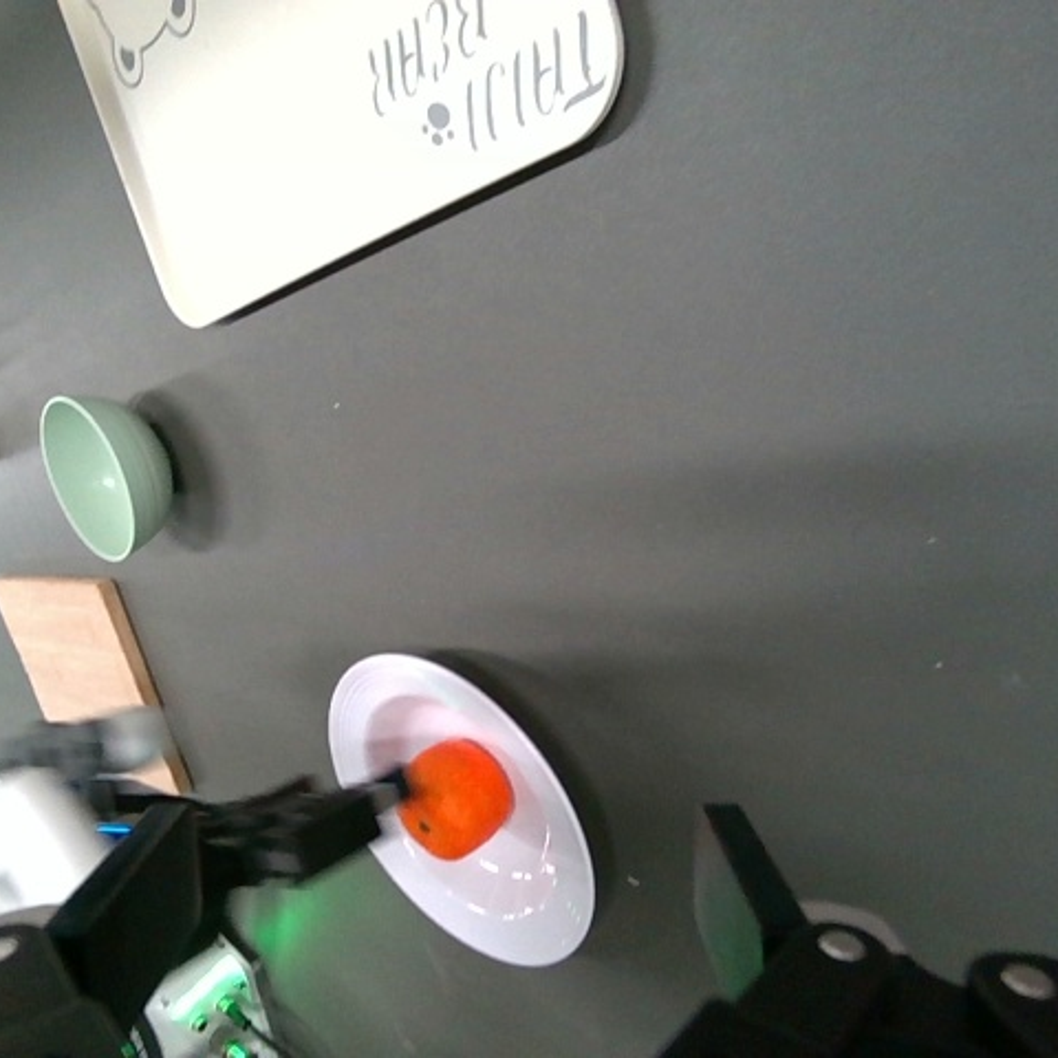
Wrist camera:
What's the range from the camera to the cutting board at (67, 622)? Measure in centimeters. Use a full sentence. The range from the camera to the cutting board at (67, 622) is 91.8 cm.
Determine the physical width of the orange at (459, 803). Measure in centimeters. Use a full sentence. The physical width of the orange at (459, 803) comes out to 6.7 cm.
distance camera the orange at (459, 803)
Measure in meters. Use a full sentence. The camera is separated from the orange at (459, 803) by 0.498 m.
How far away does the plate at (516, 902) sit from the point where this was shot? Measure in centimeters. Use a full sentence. Looking through the camera, the plate at (516, 902) is about 54.0 cm away.
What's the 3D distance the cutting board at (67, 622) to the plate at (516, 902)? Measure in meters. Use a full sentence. The vector from the cutting board at (67, 622) to the plate at (516, 902) has a length of 0.621 m.
